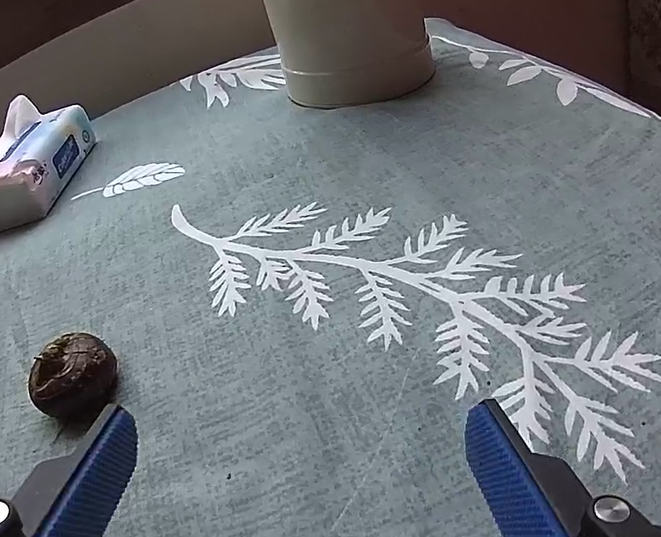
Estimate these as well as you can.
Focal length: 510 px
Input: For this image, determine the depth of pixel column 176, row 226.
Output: 28.7 cm
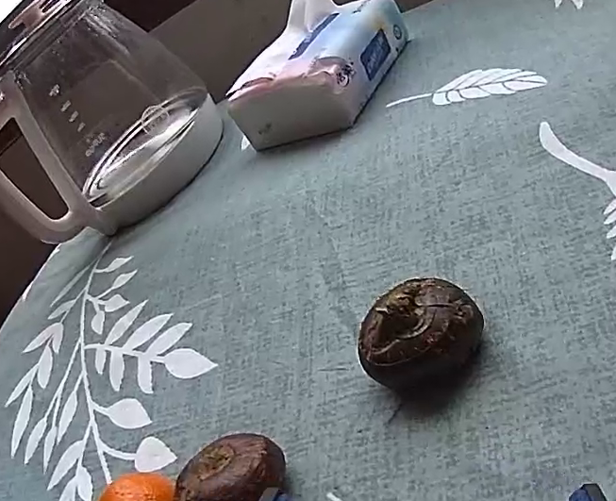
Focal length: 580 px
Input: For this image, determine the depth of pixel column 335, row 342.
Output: 23.5 cm
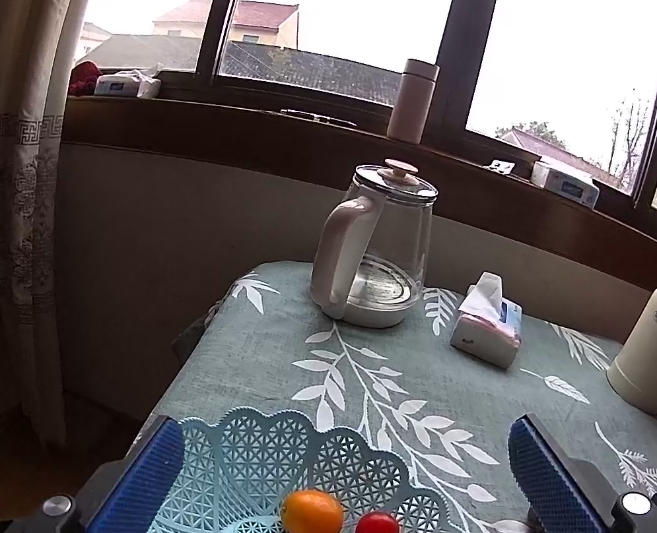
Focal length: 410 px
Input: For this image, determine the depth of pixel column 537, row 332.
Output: 62.1 cm
